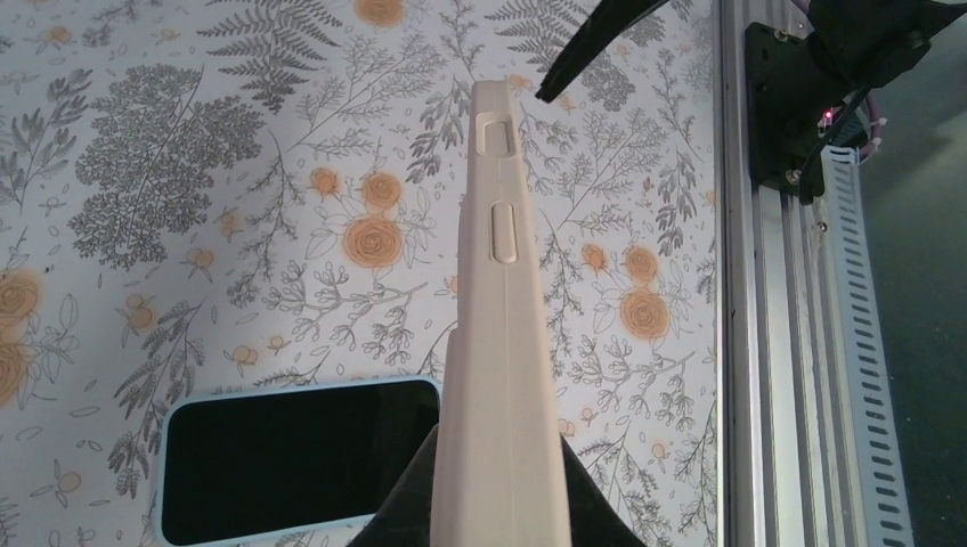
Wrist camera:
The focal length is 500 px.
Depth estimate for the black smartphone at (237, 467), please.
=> 25.9 cm
